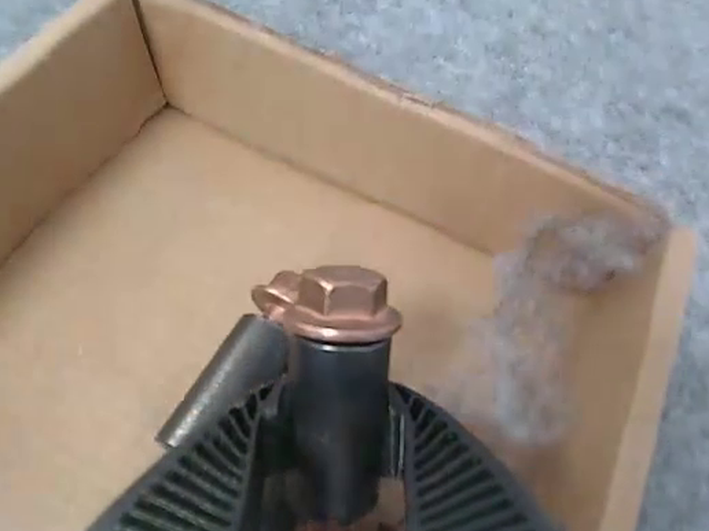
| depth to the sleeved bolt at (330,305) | 10.2 centimeters |
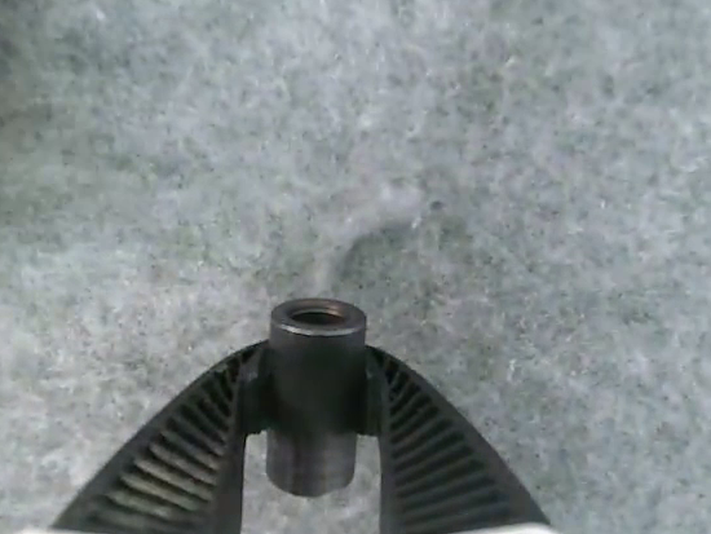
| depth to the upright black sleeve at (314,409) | 11.0 centimeters |
